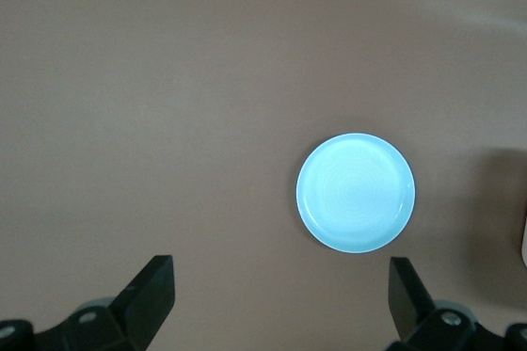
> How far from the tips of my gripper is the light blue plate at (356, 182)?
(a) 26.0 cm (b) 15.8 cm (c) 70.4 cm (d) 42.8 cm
d
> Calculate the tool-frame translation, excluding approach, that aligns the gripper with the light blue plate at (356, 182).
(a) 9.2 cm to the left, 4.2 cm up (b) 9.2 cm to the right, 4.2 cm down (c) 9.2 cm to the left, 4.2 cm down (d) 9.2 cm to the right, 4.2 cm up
b
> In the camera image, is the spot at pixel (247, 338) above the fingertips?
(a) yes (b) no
b
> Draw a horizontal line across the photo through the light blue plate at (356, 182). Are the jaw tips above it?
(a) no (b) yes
a
